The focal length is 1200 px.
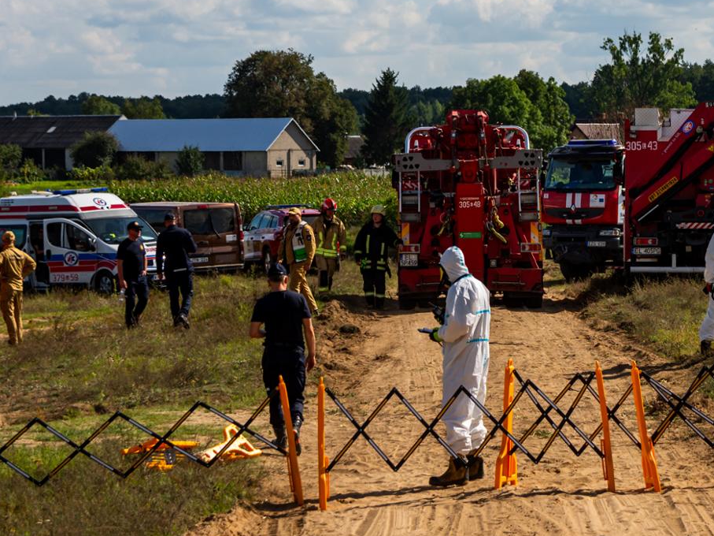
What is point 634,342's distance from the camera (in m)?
16.4

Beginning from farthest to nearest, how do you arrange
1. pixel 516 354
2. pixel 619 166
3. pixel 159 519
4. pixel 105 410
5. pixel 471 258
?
pixel 619 166 > pixel 471 258 > pixel 516 354 > pixel 105 410 > pixel 159 519

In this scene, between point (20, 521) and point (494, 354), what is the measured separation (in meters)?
8.48

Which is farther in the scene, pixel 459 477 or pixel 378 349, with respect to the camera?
pixel 378 349

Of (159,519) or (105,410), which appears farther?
(105,410)

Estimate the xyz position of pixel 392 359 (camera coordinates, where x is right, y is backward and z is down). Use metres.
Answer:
(0.47, -15.88, 1.19)

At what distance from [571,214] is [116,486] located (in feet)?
55.0

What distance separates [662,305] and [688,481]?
975 centimetres

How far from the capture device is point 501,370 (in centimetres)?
1470

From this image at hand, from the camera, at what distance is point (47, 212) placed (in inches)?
1037

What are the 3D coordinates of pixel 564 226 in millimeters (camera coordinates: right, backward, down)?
(4243, -24429, -849)

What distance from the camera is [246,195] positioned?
4900 cm

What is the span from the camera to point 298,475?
893cm

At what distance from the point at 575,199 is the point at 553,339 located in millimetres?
7800

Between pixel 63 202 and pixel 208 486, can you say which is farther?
pixel 63 202

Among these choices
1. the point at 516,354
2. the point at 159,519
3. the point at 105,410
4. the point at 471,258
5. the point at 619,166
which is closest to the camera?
the point at 159,519

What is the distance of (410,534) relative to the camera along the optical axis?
319 inches

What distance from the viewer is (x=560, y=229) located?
2450cm

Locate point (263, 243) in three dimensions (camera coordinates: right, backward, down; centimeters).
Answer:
(-221, -2934, -58)

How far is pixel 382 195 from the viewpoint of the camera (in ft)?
165

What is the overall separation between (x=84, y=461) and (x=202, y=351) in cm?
649

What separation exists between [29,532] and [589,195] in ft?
58.3

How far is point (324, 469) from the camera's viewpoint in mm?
8822
